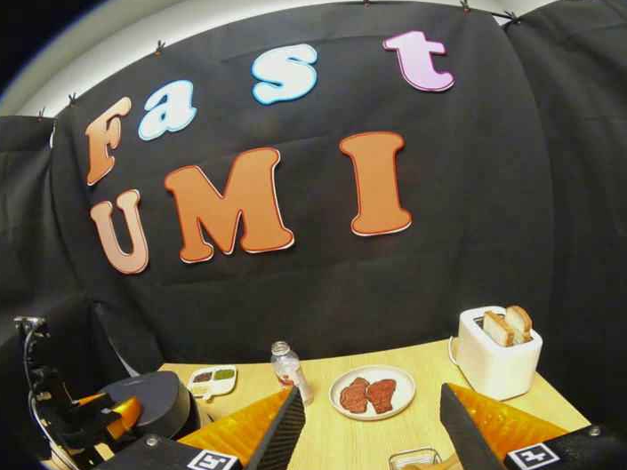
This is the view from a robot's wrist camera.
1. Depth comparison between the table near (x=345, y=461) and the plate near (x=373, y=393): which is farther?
My answer is the plate.
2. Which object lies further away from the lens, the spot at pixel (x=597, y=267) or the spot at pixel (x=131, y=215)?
the spot at pixel (x=131, y=215)
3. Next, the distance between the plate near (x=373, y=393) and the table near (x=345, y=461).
Approximately 20.4 cm.
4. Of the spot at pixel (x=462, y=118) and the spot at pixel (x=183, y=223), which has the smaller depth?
The nearer one is the spot at pixel (x=462, y=118).
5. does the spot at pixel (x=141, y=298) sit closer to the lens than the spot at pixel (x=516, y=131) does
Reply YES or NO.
NO.
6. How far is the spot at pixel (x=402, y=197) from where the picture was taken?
That's 70.6 cm.
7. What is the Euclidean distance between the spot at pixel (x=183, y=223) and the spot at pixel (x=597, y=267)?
Around 118.4 cm, point to point.
